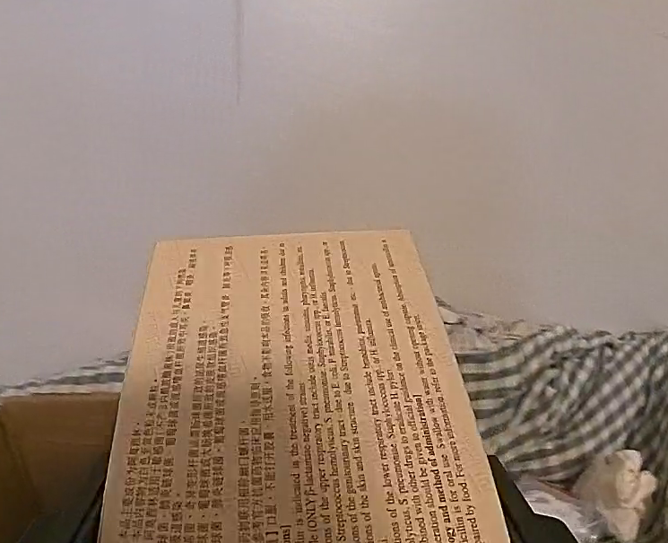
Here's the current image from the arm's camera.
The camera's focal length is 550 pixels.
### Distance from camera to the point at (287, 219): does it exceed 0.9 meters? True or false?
false

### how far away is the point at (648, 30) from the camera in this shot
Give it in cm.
43.9 centimeters

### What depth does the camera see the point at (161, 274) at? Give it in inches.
5.2 inches

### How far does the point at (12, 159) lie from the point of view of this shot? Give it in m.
0.389 meters

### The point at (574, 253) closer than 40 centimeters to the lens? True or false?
false

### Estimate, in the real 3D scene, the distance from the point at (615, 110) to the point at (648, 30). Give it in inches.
3.7 inches

